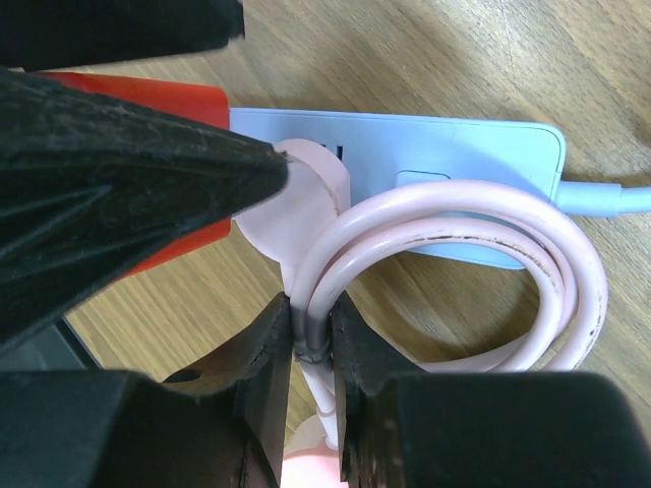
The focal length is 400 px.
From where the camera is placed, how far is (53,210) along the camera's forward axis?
0.061 meters

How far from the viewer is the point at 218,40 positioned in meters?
0.105

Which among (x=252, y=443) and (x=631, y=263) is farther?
(x=631, y=263)

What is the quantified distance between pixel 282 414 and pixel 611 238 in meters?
0.122

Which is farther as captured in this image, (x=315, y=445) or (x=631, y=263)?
(x=315, y=445)

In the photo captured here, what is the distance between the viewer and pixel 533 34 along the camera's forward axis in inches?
5.09

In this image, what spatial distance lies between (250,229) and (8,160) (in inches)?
3.17

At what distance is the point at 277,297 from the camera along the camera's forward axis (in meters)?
0.134

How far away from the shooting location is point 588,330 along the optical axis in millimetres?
121

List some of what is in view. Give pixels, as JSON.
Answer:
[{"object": "coiled pink cable", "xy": [458, 219]}]

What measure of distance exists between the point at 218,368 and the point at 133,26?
3.22 inches

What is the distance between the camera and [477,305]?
16.0 cm

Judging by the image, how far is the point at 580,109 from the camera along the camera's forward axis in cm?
12.9

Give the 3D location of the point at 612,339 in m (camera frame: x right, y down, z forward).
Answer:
(0.103, 0.033, 0.143)

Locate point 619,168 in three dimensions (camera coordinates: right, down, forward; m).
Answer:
(0.095, -0.026, 0.129)

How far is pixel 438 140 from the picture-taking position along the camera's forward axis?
0.408ft

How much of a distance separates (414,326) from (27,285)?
0.140 metres
